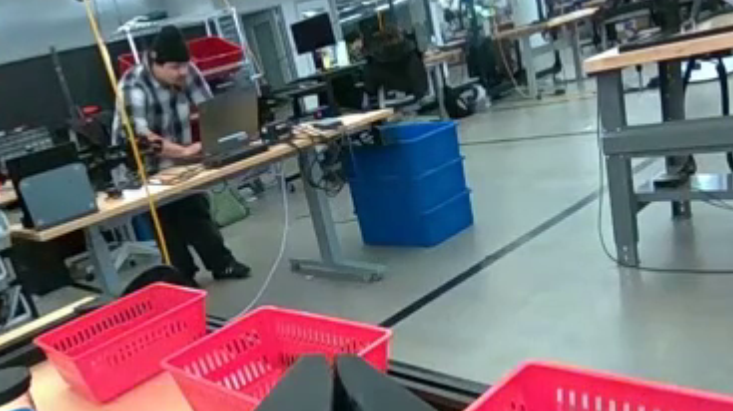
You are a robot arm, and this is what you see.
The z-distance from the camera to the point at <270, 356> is 0.53 meters.
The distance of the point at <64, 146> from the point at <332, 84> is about 1.96 meters.
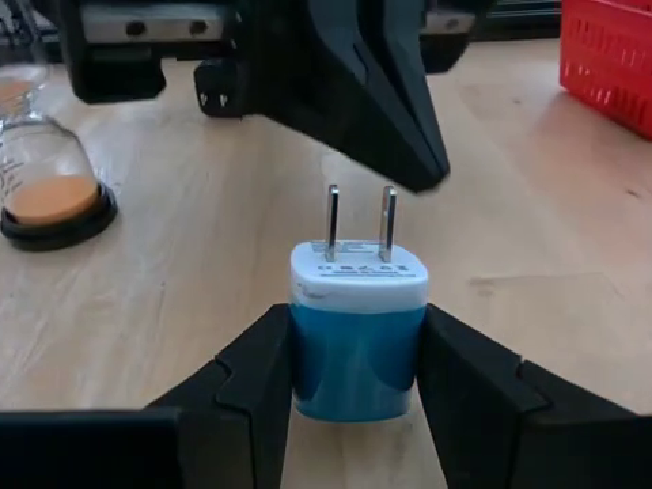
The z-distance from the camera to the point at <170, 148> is 0.25 meters.
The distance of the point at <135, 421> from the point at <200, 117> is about 0.27 meters.
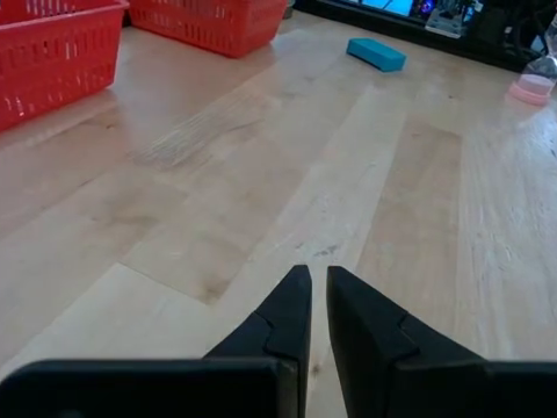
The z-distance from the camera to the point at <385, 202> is 0.22 meters.
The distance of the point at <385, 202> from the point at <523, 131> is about 0.22 meters.
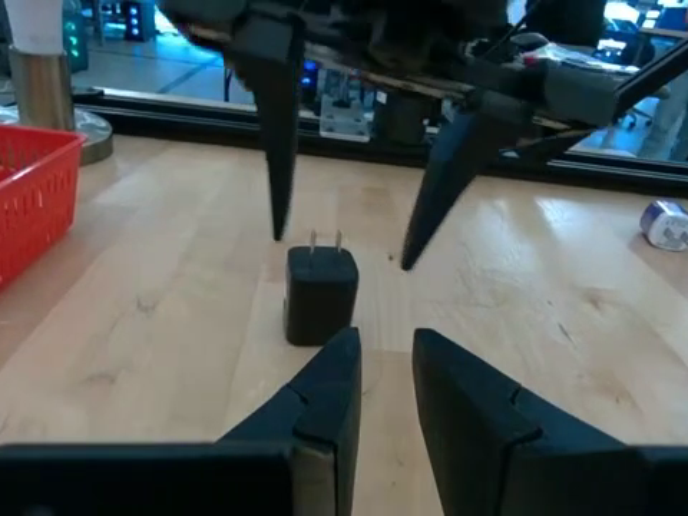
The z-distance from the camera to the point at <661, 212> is 0.37 meters.
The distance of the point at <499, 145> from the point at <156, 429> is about 0.17 meters.
